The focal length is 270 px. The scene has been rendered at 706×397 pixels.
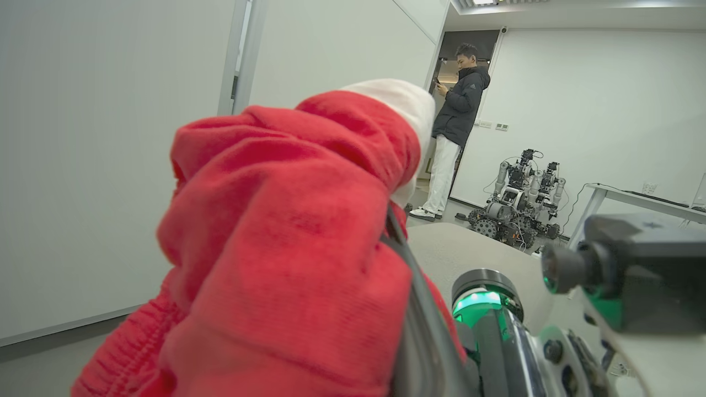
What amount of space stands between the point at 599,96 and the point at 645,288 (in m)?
4.214

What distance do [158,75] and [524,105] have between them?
4.046m

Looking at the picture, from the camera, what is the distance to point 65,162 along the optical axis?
0.523m

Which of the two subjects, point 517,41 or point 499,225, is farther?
point 517,41

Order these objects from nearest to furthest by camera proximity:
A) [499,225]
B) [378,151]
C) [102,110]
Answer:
1. [378,151]
2. [102,110]
3. [499,225]

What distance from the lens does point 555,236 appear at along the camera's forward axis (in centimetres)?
296.4

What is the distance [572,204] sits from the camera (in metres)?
3.142

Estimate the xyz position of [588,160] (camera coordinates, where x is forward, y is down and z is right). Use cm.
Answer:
(306.7, -34.7, 275.4)

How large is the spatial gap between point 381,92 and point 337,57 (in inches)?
38.16

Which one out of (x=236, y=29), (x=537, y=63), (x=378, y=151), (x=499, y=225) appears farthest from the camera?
(x=537, y=63)

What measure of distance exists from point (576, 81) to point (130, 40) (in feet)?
13.865

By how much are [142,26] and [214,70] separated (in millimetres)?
170

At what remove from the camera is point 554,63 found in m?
3.299

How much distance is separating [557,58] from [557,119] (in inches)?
30.59

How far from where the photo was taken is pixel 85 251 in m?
0.592

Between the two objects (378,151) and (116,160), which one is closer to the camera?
(378,151)

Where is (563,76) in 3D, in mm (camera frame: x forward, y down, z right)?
(3240, -1406, 2606)

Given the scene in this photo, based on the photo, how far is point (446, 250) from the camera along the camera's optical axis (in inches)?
34.29

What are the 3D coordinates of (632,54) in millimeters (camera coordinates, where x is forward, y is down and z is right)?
(2844, -1535, 3147)

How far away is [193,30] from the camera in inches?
24.47

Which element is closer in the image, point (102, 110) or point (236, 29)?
point (102, 110)

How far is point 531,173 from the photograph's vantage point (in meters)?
2.559

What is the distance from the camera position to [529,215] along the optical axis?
97.86 inches
